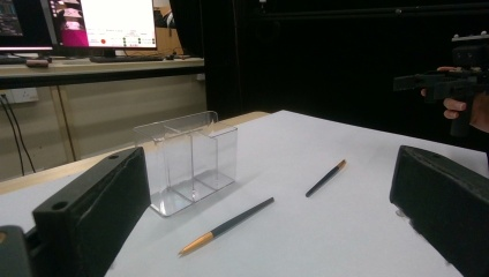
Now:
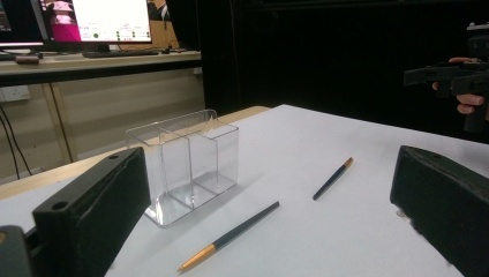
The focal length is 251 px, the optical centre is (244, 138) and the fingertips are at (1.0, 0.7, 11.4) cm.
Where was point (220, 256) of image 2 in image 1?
[218, 242]
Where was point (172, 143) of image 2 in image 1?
[175, 141]
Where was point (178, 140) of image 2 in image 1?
[181, 137]
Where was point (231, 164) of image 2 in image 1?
[230, 163]
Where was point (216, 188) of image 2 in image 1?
[215, 185]
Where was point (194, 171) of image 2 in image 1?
[195, 168]
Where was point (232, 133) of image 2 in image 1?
[232, 132]
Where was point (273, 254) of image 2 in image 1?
[266, 242]
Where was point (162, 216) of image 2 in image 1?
[164, 207]
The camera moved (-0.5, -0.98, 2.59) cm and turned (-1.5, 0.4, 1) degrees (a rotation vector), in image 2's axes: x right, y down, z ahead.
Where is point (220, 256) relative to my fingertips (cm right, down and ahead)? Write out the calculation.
Match in image 1: (218, 242)
Lens distortion: small
Corrected for the turn = (218, 242) rotated by (1.5, -0.4, -1) degrees = (218, 235)
Shift in y = 235 - 256 = -21 px
Pixels from centre = 235 - 138 = 97 px
Depth = (focal length · move down - pixels from centre · move ahead) / shift = (251 · (-0.98) - 97 · 2.59) / (-21) = (-245.98 - 251.23) / (-21) = -497.21 / (-21) = 23.7 cm
Right of the camera = (x - centre x) · depth / focal length = (220 - 244) · 23.7 / 251 = -2.3 cm
Down from the camera = (y - centre y) · depth / focal length = (256 - 138) · 23.7 / 251 = 11.1 cm
Offset = (right, down, depth) - fingertips = (-2.3, 11.1, 23.7) - (1.0, 0.7, 11.4) = (-3.3, 10.4, 12.3) cm
If I closed now, would that point be between the fingertips? no
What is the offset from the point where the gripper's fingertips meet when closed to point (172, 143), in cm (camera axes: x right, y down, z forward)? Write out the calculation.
Match in image 1: (175, 141)
Lens distortion: small
Corrected for the turn = (175, 141) rotated by (1.5, -0.4, -1) degrees = (173, 136)
Shift in y = 136 - 143 = -7 px, too small to triangulate
Depth by eye ≈ 25.1 cm
Right of the camera = (x - centre x) · depth / focal length = (172 - 244) · 25.1 / 251 = -7.2 cm
Down from the camera = (y - centre y) · depth / focal length = (143 - 138) · 25.1 / 251 = 0.5 cm
Offset = (right, down, depth) - fingertips = (-7.2, 0.5, 25.1) - (1.0, 0.7, 11.4) = (-8.2, -0.2, 13.7) cm
If I closed now, would that point be between the fingertips? no
